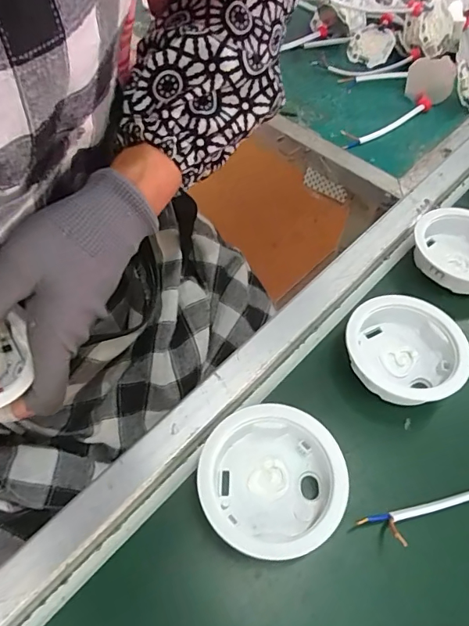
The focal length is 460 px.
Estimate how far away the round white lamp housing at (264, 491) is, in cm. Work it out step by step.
Endpoints: (273, 403), (273, 561)
Real span: about 8.1 cm
Span in pixels = 561 - 403 = 158 px
Distance from the camera = focal length * real span / span in pixels = 460 * 8.1 / 158 = 23.6 cm
